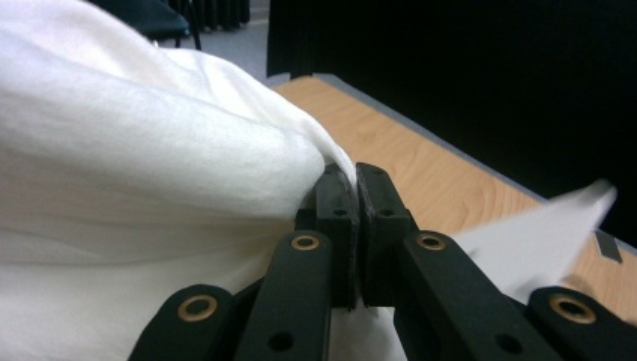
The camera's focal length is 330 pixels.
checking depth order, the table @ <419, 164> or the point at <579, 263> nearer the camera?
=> the point at <579, 263>
